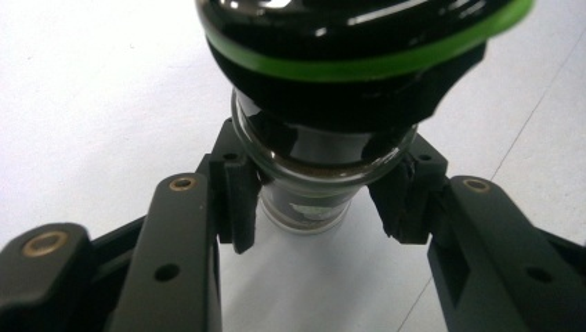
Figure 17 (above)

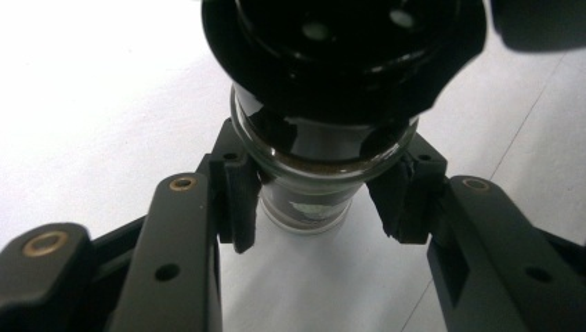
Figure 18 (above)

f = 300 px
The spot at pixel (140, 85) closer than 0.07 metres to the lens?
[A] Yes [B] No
B
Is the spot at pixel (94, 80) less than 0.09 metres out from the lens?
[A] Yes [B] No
B
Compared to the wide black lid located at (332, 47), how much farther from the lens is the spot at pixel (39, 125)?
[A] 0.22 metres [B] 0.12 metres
B
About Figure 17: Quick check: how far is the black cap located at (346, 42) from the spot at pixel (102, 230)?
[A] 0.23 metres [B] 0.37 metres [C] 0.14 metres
C
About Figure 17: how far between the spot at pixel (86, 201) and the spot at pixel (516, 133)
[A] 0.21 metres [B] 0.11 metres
A
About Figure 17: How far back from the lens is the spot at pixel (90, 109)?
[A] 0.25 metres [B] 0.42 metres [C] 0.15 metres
C
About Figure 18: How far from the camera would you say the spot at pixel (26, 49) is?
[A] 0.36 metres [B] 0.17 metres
B
